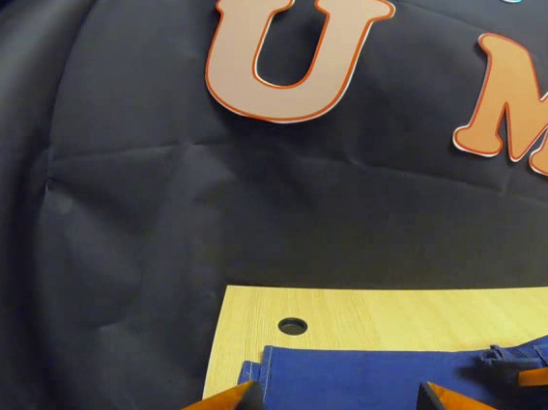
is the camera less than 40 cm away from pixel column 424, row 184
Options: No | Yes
No
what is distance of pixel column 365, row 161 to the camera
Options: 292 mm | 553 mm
553 mm
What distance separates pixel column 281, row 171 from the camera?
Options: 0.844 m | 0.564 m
0.564 m
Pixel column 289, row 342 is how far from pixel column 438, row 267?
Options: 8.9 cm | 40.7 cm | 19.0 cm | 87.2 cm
40.7 cm
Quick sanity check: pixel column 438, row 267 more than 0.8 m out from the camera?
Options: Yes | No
No
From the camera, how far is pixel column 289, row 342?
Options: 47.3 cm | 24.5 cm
47.3 cm
